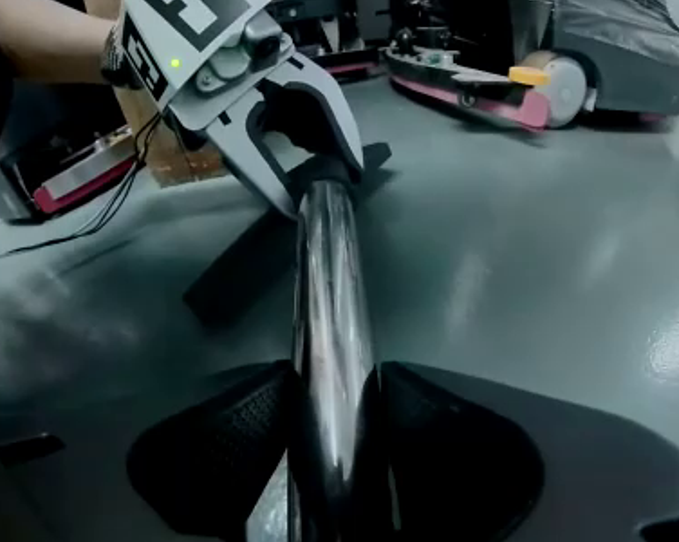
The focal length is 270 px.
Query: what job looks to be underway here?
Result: Two grippers seem to be handling a tool with a shiny tube and a dark flat head, maybe to attach or remove the head.
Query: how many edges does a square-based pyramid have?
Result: 8 edges
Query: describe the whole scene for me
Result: A shiny metal tube runs up the middle of the view, held between two dark pads at the bottom, with a dark flat bar at its far end. Another light grey gripper with dark-lined jaws reaches in from the top left, with a person's forearm behind it. The floor is glossy grey-green, and wheeled machines with pinkish-red edges stand in the background.
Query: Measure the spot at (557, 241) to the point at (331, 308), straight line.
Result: ~246 millimetres
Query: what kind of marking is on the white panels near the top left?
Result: black-and-white blocky fiducial-style pattern
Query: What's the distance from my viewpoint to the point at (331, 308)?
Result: ~108 millimetres
